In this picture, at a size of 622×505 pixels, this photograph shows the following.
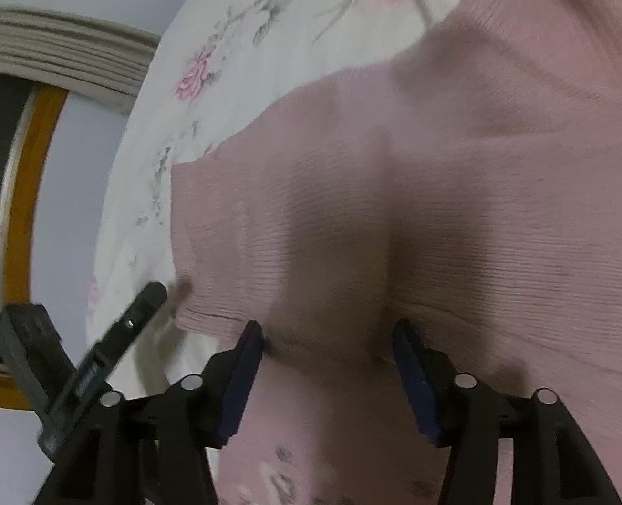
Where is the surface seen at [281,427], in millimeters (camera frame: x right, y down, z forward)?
(-19, 105, 153)

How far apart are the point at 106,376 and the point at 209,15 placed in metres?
0.565

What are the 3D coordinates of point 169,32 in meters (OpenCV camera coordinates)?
(-0.394, -0.592, 0.557)

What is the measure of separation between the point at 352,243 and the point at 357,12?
7.07 inches

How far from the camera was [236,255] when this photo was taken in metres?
0.181

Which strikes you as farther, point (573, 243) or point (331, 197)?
point (331, 197)

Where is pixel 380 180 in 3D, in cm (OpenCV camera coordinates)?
(3.1, -3.2, 12.5)

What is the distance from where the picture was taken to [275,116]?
0.620 ft

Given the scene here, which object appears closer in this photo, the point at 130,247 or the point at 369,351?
the point at 369,351

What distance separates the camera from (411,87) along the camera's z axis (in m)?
0.123

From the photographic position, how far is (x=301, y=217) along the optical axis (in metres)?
0.144

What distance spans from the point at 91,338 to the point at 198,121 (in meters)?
0.579

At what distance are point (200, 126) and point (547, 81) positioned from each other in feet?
1.029

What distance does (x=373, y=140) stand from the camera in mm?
131

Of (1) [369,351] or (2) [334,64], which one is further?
(2) [334,64]

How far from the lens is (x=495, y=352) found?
0.090 m

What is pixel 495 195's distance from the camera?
0.318ft

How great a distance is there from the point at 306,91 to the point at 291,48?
7.4 centimetres

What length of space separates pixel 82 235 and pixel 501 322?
1407 millimetres

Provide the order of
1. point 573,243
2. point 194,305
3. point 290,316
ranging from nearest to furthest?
1. point 573,243
2. point 290,316
3. point 194,305

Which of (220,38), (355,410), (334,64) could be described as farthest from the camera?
(220,38)

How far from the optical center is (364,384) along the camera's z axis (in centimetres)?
12.6

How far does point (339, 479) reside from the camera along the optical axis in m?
0.123
